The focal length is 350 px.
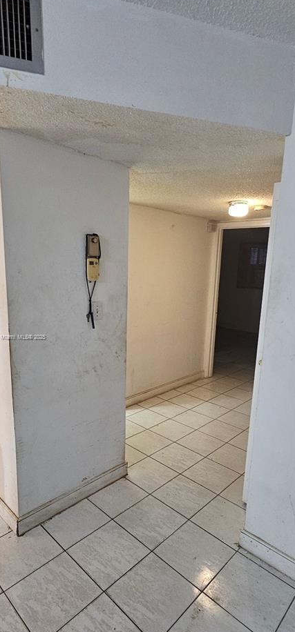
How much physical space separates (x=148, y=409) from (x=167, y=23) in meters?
3.04

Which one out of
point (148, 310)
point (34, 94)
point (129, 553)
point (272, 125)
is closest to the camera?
point (34, 94)

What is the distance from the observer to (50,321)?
1.88 m

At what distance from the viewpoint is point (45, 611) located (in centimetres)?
143

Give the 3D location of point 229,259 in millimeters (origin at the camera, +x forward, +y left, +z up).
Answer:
(7432, -1747, 1182)

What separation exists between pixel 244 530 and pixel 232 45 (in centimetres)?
222

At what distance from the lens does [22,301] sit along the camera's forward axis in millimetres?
1741

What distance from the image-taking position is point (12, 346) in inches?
67.9

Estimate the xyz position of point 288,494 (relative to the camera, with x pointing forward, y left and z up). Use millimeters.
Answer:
(1597, -680, -864)

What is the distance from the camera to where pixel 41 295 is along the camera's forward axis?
1.81m

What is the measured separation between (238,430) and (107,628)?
2.02 meters

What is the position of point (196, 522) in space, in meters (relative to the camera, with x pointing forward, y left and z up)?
(1.96, -0.29, -1.22)

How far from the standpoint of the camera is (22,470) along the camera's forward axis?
1834 millimetres

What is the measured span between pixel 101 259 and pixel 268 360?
1.10 m

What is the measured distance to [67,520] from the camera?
1.97 m

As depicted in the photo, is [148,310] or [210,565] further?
[148,310]

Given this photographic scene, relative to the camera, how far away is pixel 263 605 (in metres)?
1.47

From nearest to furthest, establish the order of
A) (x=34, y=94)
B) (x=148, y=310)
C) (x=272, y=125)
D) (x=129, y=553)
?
(x=34, y=94) < (x=272, y=125) < (x=129, y=553) < (x=148, y=310)

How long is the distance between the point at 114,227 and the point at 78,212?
0.85ft

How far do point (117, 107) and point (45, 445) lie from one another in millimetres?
1668

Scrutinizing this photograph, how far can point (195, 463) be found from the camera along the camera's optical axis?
2.57 metres

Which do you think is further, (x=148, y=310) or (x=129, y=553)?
(x=148, y=310)

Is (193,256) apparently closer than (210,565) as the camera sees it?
No
